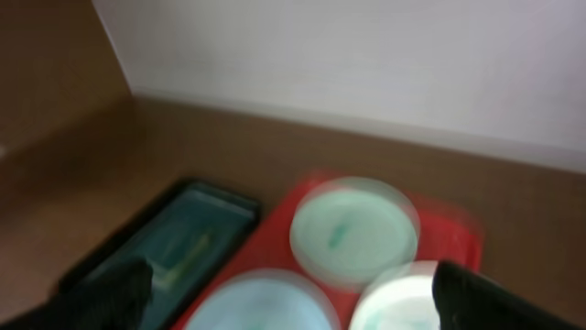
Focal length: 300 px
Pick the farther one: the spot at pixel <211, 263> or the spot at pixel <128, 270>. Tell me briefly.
The spot at pixel <211, 263> is further away.
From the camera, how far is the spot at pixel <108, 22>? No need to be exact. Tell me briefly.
Estimated at 932 mm.
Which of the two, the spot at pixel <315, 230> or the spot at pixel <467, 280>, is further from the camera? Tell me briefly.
the spot at pixel <315, 230>
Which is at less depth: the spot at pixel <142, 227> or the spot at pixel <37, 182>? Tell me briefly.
The spot at pixel <142, 227> is the nearer one.
